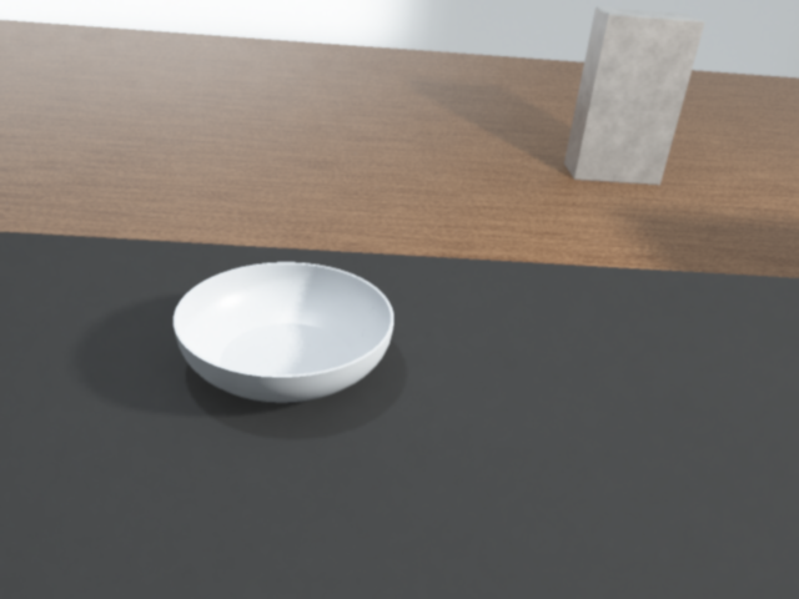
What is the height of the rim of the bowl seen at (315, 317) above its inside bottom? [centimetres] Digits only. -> 3.3
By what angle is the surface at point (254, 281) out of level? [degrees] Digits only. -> 75
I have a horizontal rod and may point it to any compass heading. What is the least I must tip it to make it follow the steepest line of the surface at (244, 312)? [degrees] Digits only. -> 39
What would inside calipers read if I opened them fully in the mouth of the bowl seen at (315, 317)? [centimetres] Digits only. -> 12.5
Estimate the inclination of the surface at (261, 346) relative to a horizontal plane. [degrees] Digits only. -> 0
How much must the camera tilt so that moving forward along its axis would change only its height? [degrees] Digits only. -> 60
